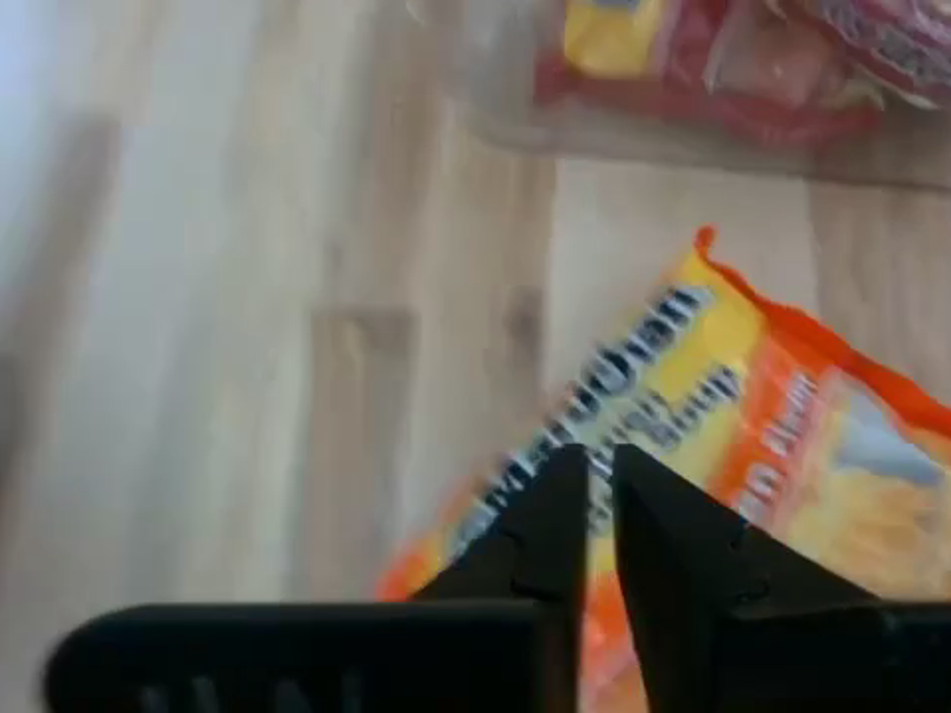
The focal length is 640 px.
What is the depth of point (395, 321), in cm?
23.4
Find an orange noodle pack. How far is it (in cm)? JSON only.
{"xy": [882, 484], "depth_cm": 20.1}
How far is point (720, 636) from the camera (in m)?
0.058
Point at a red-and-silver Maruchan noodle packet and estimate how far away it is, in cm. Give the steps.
Pixel: (684, 60)
Opposite edges: (560, 35), (880, 94)
Apparent span = sqrt((880 - 560)^2 + (94 - 35)^2) = 325 px
Physical span: about 11.1 cm
Distance = focal length * physical span / apparent span = 640 * 11.1 / 325 = 21.9 cm
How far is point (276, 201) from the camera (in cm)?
25.6
